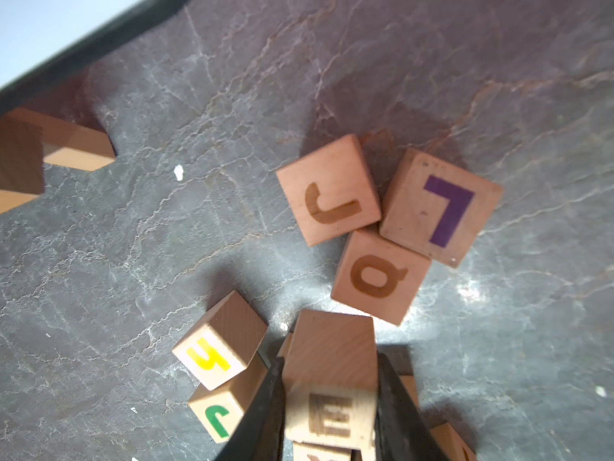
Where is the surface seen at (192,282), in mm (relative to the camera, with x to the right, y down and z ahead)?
(-66, 28, 157)

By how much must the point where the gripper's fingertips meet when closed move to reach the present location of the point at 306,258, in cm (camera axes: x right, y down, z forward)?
(-0.8, -3.5, 3.9)

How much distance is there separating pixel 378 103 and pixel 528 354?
0.13 metres

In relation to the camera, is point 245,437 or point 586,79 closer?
point 245,437

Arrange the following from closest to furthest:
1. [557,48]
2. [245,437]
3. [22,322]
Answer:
1. [245,437]
2. [557,48]
3. [22,322]

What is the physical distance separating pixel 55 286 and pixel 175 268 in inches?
3.79

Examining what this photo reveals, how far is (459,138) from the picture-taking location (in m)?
0.10

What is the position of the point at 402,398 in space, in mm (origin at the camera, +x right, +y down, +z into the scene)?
(27, 43, 71)

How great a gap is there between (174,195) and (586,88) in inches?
7.19

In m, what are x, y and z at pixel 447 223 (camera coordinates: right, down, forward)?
(0.048, -0.002, 0.084)

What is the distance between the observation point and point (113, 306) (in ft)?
0.59

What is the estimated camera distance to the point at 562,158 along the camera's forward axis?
9.4 centimetres

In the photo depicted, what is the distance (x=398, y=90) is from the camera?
101 millimetres

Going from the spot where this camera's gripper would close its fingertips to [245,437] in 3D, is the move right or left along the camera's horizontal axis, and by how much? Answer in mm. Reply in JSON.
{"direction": "left", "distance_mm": 22}

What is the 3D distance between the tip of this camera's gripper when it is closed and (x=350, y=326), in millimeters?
18

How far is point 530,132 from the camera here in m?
0.09

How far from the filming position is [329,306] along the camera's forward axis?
5.50 inches

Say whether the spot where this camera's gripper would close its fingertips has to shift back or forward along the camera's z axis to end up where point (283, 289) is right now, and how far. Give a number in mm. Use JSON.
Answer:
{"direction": "forward", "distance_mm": 47}

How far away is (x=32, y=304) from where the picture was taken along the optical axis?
196 mm

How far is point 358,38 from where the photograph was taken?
0.324 ft

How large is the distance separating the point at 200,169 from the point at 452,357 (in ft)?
0.52

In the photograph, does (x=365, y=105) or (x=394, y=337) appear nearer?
(x=365, y=105)

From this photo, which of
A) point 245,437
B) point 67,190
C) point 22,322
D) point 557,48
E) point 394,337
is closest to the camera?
point 245,437

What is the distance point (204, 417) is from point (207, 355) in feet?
0.13

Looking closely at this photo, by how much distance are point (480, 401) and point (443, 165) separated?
0.428 feet

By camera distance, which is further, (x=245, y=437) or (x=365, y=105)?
(x=365, y=105)

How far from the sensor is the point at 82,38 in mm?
69
